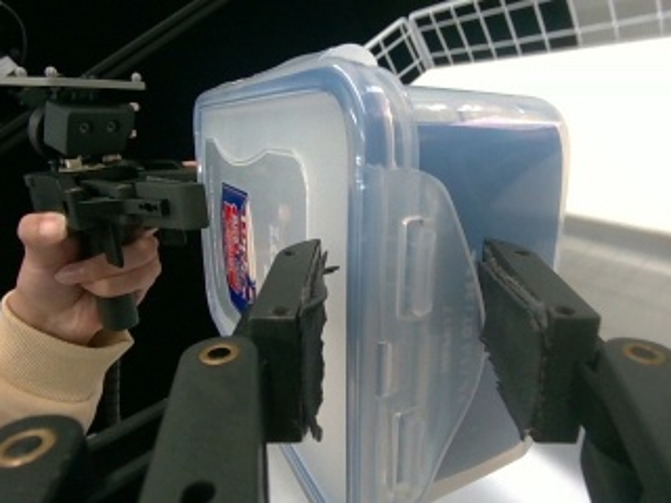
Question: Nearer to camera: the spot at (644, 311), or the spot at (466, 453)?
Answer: The closer one is the spot at (466, 453).

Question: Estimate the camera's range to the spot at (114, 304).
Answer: That's 12.7 inches.

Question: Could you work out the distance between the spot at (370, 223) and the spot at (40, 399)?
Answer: 14.7 inches or so.

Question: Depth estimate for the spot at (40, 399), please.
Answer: The camera is 14.2 inches from the spot at (40, 399).

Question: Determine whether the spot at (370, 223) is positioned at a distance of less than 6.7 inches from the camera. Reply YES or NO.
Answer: YES.

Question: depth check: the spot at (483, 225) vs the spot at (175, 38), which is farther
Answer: I think the spot at (175, 38).

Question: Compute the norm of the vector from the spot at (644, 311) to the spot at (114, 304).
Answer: Looks like 15.5 inches.

